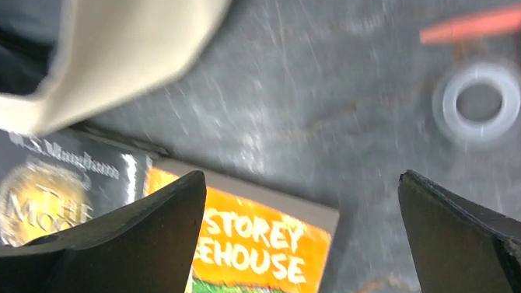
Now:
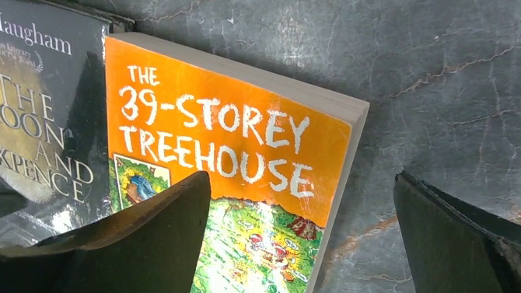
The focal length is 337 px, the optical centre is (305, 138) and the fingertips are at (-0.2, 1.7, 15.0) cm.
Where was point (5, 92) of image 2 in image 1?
[48, 203]
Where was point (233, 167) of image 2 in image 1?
[245, 262]
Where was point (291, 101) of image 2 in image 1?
[288, 215]
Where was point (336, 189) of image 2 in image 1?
[321, 276]
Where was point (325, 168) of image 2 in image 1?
[313, 262]
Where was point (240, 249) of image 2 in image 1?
out of view
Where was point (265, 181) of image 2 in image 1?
[270, 272]
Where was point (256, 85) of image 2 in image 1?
[262, 204]
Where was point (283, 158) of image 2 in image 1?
[283, 256]
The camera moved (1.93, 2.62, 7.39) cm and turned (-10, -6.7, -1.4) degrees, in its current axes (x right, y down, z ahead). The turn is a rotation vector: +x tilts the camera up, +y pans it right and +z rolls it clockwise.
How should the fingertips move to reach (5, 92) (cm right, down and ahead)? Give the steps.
Match in image 1: (48, 203)
Lens distortion: small
Corrected for the turn = (48, 203) rotated by (10, 6.7, 1.4) degrees = (108, 135)
Disparity in x = 108 − 5 = 103 px
Pixels from centre = 108 − 305 = -197 px
Depth = (focal length × move right − pixels from centre × move ahead) / disparity = (337 × 1.93 − (-197) × 7.39) / 103 = (650.41 − (-1455.83)) / 103 = 2106.24 / 103 = 20.4 cm
Right of the camera ≈ -18.4 cm
Down from the camera ≈ -2.8 cm
Offset = (right, down, depth) − fingertips = (-18.4, -2.8, 20.4) − (-0.2, 1.7, 15.0) = (-18.2, -4.5, 5.4) cm
Would the fingertips close on that exact spot? no
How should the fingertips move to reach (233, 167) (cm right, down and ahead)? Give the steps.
Match in image 1: (245, 262)
Lens distortion: small
Corrected for the turn = (245, 262) rotated by (10, 6.7, 1.4) degrees = (285, 196)
Disparity in x = 285 − 233 = 52 px
Pixels from centre = 285 − 305 = -20 px
Depth = (focal length × move right − pixels from centre × move ahead) / disparity = (337 × 1.93 − (-20) × 7.39) / 52 = (650.41 − (-147.8)) / 52 = 798.21 / 52 = 15.4 cm
Right of the camera = (x − centre x) × depth / focal length = (233 − 305) × 15.4 / 337 = -3.3 cm
Down from the camera = (y − centre y) × depth / focal length = (167 − 138) × 15.4 / 337 = 1.3 cm
Offset = (right, down, depth) − fingertips = (-3.3, 1.3, 15.4) − (-0.2, 1.7, 15.0) = (-3.1, -0.4, 0.4) cm
Would the fingertips close on that exact spot? maybe
